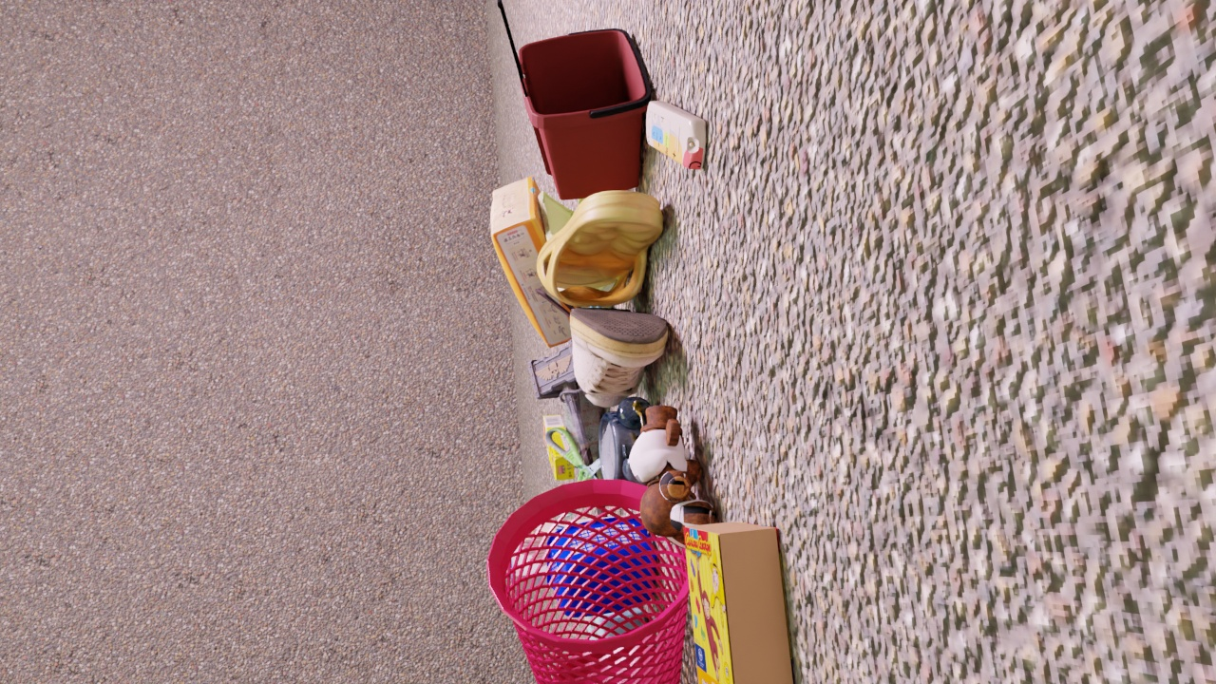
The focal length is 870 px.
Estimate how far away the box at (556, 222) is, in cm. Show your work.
Opposite edges: (545, 192), (600, 290)
Physical size parallel to the image plane ≈ 14.6 cm
Size in pixels = √((600 − 545)² + (290 − 192)²) = 112 px
Depth = focal length × physical size ÷ size in pixels = 870 × 14.6 ÷ 112 = 113.4 cm
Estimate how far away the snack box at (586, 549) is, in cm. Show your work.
Opposite edges: (545, 548), (640, 537)
Physical size parallel to the image plane ≈ 11.4 cm
Size in pixels = √((640 − 545)² + (548 − 537)²) = 96 px
Depth = focal length × physical size ÷ size in pixels = 870 × 11.4 ÷ 96 = 103.3 cm
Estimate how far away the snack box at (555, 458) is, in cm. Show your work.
Opposite edges: (550, 414), (564, 482)
Physical size parallel to the image plane ≈ 10.2 cm
Size in pixels = √((564 − 550)² + (482 − 414)²) = 69 px
Depth = focal length × physical size ÷ size in pixels = 870 × 10.2 ÷ 69 = 128.6 cm
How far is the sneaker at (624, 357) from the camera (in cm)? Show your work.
Opposite edges: (571, 336), (669, 336)
Physical size parallel to the image plane ≈ 9.9 cm
Size in pixels = 669 − 571 = 98 px
Depth = focal length × physical size ÷ size in pixels = 870 × 9.9 ÷ 98 = 87.9 cm
